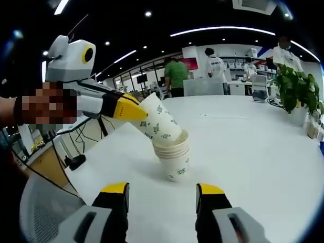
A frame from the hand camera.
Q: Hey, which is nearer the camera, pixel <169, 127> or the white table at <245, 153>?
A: pixel <169, 127>
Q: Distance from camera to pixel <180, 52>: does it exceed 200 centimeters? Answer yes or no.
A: yes
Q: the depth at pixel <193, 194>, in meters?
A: approximately 0.182 meters
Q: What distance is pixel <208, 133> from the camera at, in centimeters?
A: approximately 38.9 centimeters
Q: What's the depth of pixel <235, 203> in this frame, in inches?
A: approximately 5.0 inches
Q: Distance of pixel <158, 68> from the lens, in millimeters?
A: approximately 4417 millimeters
